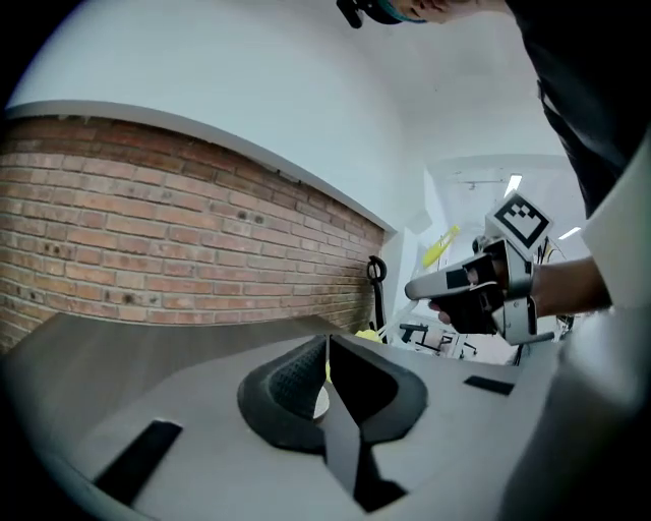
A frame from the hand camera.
**ok so the spot at (x=397, y=221) and the spot at (x=244, y=292), which one is further away from the camera in this shot**
the spot at (x=397, y=221)

**Which is nearer to us in this shot, the spot at (x=229, y=217) or the spot at (x=447, y=150)?**
the spot at (x=229, y=217)

**In this photo, does the spot at (x=272, y=210) lie less than 30 centimeters from the point the shot was taken from? Reply YES or NO.**
NO

**The spot at (x=240, y=312) is how far from the camera (centimetres)?**
about 56.8 centimeters

**please estimate depth for the spot at (x=322, y=164)
Report lengths in centimetres.**
about 62.5 centimeters

**how far is it the spot at (x=240, y=312) to the spot at (x=447, y=150)
Report lengths in centimetres.**
about 194.7 centimeters

**Length of the straight line joining the spot at (x=397, y=221) and the spot at (x=229, y=217) (centimetres)?**
about 120.2 centimeters

